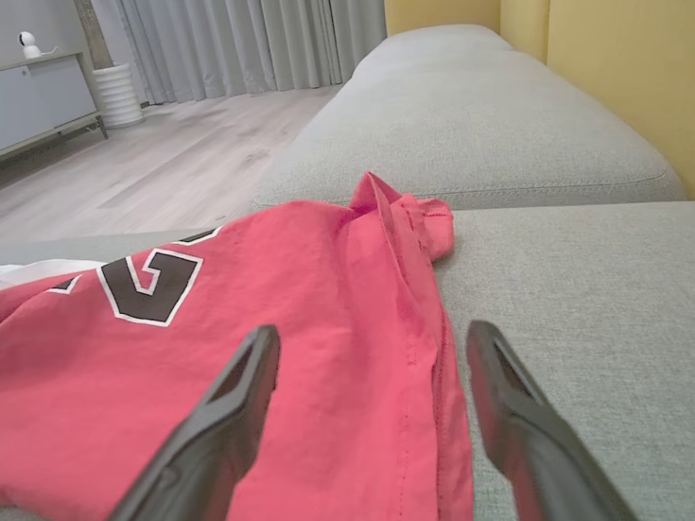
| depth reading for the red hem seen at 417,454 (centimetres) | 17.0 |
| depth reading for the point at 491,58 (centimetres) | 119.7 |
| depth reading for the point at 199,21 (centimetres) | 355.6 |
| depth reading for the point at 348,6 (centimetres) | 333.2 |
| depth reading for the point at 547,199 (centimetres) | 52.6 |
